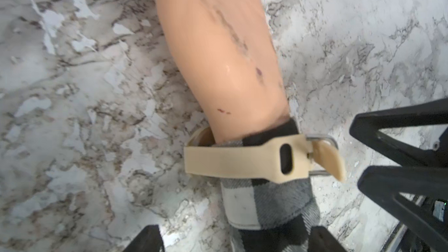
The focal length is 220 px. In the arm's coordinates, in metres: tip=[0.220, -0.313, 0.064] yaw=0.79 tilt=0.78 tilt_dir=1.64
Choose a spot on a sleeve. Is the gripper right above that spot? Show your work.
Sleeve: at (272, 205)
Spot straight below the gripper: (188, 202)
Gap right in the picture ≈ 0.023 m
Gap up in the picture ≈ 0.008 m
Picture right, in the arm's axes = (cos(yaw), sin(yaw)) = (cos(0.79), sin(0.79)) = (0.704, 0.710)
Picture up, in the arm's axes = (-sin(yaw), cos(yaw)) = (-0.710, 0.704)
Move = gap right × picture right + gap up × picture up = 0.023 × (0.704, 0.710) + 0.008 × (-0.710, 0.704) = (0.011, 0.022) m
Target = tip + move = (0.220, -0.313) + (0.011, 0.022) = (0.231, -0.291) m
Length of the move = √(0.011² + 0.022²) = 0.025 m
Lined up (within 0.02 m)? 0.025 ≥ 0.02, so no
